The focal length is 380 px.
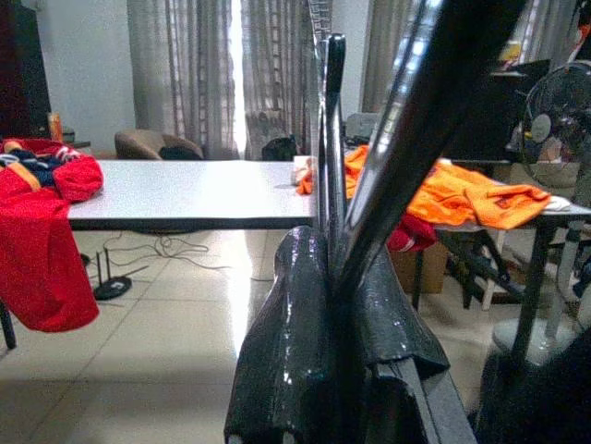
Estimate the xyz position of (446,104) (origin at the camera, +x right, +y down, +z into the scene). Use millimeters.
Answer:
(26, -21, 67)

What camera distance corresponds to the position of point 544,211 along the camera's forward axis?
29.85 inches

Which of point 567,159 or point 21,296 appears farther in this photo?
point 567,159

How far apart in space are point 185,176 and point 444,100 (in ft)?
3.246

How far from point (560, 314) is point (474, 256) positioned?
641 mm

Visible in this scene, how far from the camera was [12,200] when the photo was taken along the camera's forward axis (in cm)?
63.4

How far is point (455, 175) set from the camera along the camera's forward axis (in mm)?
855

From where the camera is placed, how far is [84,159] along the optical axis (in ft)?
2.738

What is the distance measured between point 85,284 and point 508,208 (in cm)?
80.8

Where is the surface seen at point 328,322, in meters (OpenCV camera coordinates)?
(0.005, 0.018, 0.065)

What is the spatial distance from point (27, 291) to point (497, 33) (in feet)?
2.494

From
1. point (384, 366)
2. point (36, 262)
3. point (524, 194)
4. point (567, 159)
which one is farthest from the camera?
point (567, 159)

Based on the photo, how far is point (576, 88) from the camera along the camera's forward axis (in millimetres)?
1222

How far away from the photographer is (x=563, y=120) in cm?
127.4

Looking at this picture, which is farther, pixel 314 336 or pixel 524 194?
pixel 524 194

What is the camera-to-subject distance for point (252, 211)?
69.9 centimetres

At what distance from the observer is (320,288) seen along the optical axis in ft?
0.235

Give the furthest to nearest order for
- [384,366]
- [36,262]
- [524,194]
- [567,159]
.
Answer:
1. [567,159]
2. [524,194]
3. [36,262]
4. [384,366]

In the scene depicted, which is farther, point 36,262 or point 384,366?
point 36,262

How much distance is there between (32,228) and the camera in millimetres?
606

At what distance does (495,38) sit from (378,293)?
0.047m

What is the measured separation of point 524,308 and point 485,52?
3.267 ft

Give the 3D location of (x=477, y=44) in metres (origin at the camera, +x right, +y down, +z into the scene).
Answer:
(0.029, -0.029, 0.061)
